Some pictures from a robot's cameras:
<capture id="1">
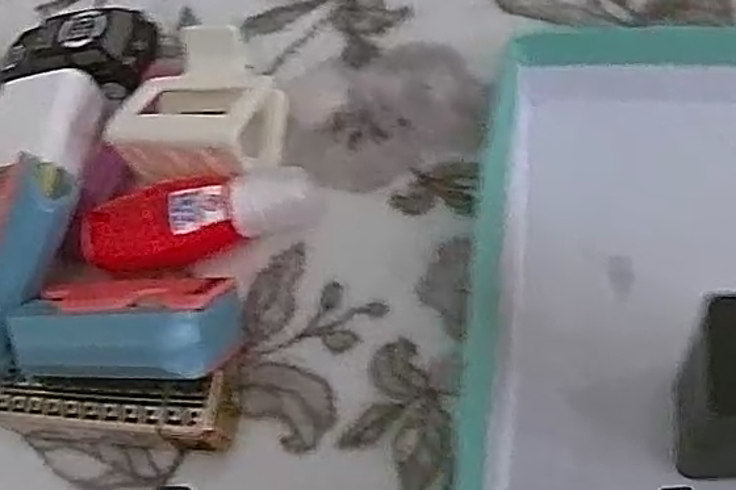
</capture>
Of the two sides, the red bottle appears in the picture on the left.
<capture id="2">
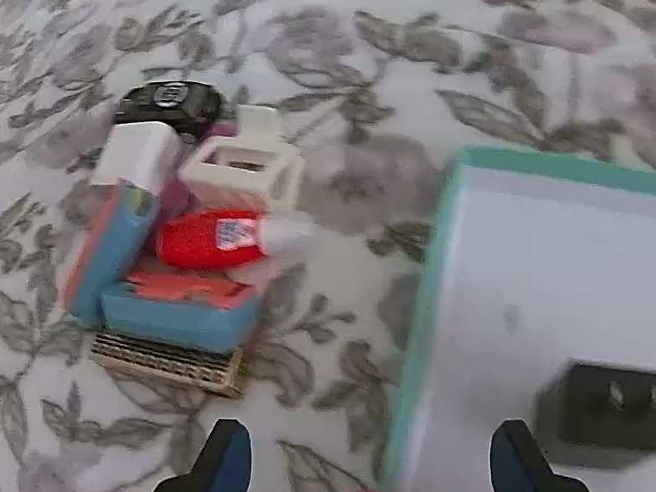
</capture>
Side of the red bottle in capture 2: left.
